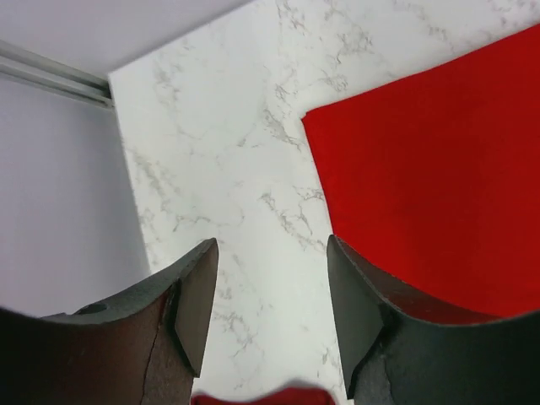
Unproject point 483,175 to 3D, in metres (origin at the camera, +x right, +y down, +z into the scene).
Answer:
(0.199, -0.027, 0.312)

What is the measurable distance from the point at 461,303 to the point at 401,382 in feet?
1.015

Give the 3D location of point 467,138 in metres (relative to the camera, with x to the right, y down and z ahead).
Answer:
(0.185, -0.063, 0.315)

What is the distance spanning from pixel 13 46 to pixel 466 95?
49.2cm

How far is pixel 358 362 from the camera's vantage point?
3.76 inches

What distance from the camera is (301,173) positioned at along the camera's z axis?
1.235 feet

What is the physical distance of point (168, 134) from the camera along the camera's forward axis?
43.7 cm

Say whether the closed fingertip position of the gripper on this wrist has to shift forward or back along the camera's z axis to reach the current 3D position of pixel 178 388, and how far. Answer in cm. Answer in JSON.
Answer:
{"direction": "back", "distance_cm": 5.9}

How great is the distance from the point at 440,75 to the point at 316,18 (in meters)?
0.147

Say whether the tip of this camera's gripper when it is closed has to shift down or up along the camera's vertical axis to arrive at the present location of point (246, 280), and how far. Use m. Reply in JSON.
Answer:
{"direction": "down", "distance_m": 0.075}

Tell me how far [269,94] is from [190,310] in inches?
12.91

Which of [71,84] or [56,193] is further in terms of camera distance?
[71,84]

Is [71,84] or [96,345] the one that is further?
[71,84]

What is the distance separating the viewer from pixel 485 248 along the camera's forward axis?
31.4cm

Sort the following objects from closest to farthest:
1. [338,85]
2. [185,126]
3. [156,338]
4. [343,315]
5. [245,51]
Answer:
[156,338] → [343,315] → [338,85] → [245,51] → [185,126]

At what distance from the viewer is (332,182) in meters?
0.363

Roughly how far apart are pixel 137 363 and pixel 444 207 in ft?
1.073

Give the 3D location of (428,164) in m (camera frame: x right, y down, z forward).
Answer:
(0.153, -0.040, 0.329)

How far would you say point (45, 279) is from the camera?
0.376 m

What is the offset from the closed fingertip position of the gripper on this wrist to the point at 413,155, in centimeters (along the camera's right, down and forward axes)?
(14.1, -6.7, 18.4)

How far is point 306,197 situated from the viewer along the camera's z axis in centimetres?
37.5

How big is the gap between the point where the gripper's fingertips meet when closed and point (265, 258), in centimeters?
25.0

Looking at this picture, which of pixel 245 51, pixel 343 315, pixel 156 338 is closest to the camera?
pixel 156 338

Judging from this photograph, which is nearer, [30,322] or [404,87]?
[30,322]

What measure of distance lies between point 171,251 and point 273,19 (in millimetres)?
315

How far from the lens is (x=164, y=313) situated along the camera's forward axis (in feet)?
0.256

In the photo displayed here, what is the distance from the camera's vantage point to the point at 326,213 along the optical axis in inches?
14.48
